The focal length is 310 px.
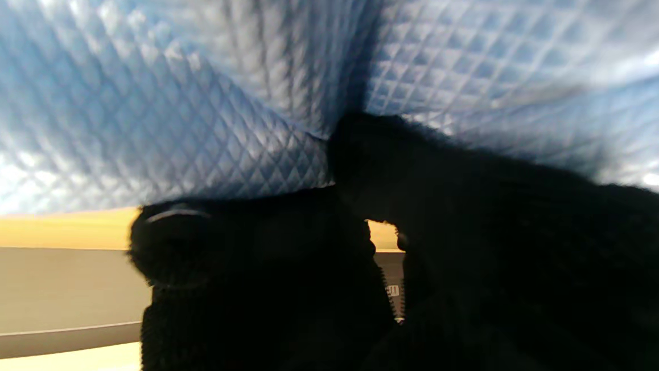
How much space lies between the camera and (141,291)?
45.9 cm

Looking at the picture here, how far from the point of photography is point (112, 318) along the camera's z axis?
438mm

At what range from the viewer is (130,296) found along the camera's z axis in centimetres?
45.2

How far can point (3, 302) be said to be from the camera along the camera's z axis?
0.408 metres

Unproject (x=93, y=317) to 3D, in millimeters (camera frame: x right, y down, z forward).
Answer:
(-323, 180, 432)

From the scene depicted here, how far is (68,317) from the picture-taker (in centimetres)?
42.4

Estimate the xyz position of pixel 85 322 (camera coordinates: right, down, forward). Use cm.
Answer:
(-33.1, 18.6, 42.8)

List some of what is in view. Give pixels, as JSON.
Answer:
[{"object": "quilted cloth", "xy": [197, 107]}]

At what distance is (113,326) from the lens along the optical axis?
1.430ft

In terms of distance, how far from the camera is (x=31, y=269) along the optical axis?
426 millimetres

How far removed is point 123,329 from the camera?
1.434 feet
